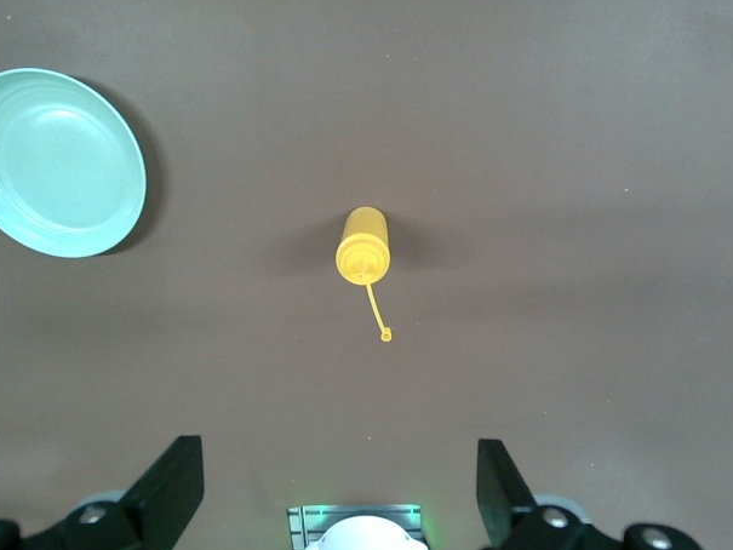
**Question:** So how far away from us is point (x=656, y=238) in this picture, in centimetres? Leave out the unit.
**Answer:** 54

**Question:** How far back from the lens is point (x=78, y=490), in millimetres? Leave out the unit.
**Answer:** 687

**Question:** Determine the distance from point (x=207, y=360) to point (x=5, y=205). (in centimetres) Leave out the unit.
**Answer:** 29

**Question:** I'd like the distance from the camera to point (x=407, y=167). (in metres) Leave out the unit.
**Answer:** 0.52

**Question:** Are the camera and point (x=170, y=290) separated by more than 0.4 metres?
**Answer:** yes

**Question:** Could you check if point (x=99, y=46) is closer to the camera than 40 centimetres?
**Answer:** no

